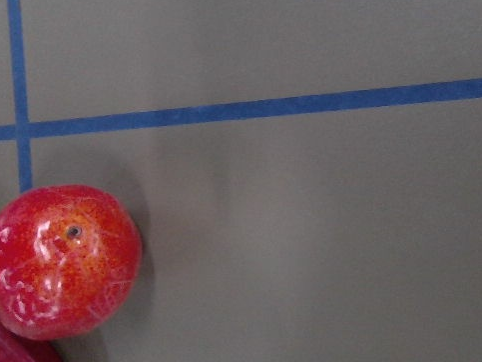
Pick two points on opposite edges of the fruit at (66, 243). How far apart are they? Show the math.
True size ≈ 7.4 cm
Endpoints: (66, 185), (66, 336)
Size in the image = 336 − 185 = 151 px
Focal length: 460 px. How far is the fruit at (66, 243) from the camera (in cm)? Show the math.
Distance from the camera = focal length × true size / size in the image = 460 × 7.4 / 151 = 22.5 cm
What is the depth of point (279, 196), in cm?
26.0
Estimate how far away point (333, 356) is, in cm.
25.4
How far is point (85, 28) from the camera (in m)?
0.287
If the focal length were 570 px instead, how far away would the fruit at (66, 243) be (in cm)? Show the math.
Distance from the camera = focal length × true size / size in the image = 570 × 7.4 / 151 = 27.9 cm
